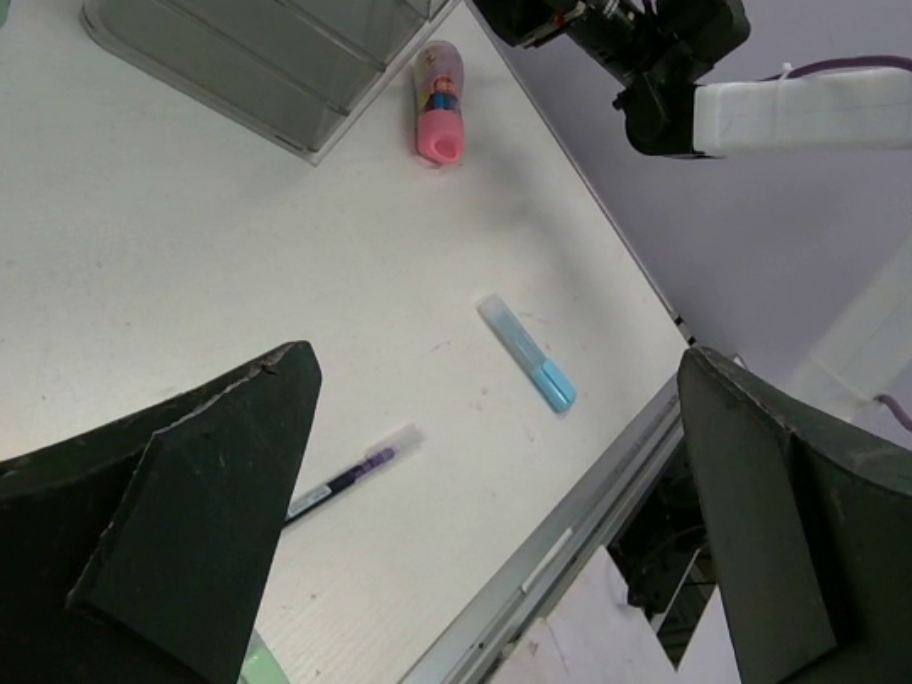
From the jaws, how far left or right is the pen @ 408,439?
About 7.2 centimetres to the left.

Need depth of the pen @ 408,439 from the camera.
The depth is 46.1 centimetres.

